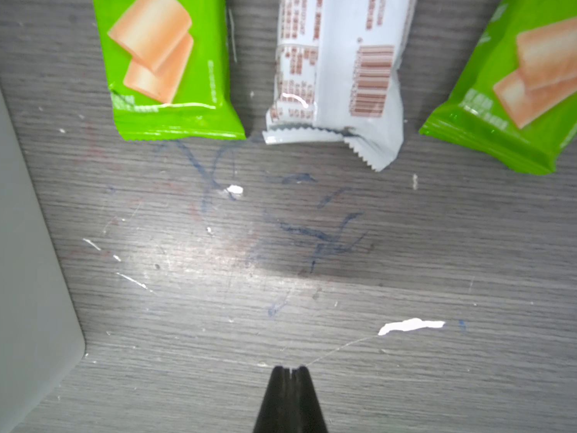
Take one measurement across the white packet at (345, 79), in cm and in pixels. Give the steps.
True span: about 4.3 cm
Edge pixels: (276, 73), (398, 84)
Apparent span = sqrt((398 - 276)^2 + (84 - 73)^2) = 122 px
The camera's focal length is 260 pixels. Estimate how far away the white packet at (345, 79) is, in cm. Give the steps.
Depth = focal length * true span / apparent span = 260 * 4.3 / 122 = 9.2 cm
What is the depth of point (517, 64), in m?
0.087
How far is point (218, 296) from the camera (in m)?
0.138
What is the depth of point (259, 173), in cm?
11.6
